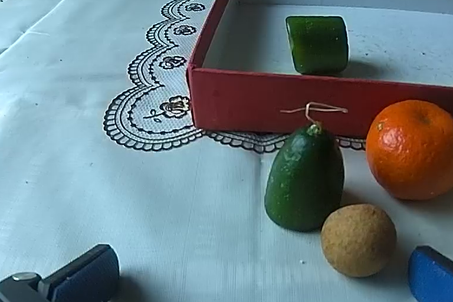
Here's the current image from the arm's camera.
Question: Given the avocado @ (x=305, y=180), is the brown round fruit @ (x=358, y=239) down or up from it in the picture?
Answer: Down.

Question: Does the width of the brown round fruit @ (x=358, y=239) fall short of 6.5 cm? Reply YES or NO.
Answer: YES.

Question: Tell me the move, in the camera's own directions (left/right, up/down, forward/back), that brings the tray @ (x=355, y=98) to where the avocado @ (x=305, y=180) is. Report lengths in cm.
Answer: Left 2.6 cm; down 3.4 cm; back 3.7 cm.

